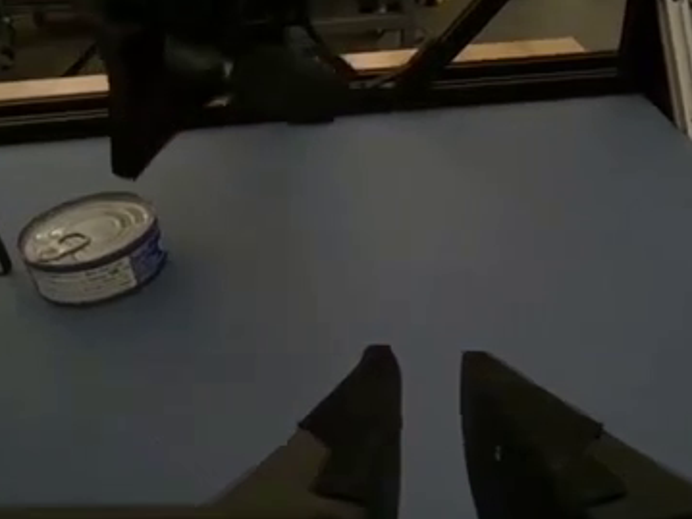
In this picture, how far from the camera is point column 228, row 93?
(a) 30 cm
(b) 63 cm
a
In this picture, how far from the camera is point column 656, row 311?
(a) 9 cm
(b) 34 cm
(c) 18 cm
b
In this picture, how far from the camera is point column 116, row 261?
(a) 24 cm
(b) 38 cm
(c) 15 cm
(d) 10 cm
b
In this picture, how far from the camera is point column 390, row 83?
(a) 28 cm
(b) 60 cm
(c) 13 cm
b
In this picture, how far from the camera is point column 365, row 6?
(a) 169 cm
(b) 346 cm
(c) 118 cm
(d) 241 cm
b
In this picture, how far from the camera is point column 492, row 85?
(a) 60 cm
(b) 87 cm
a
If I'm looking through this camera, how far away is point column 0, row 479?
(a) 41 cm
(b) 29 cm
b
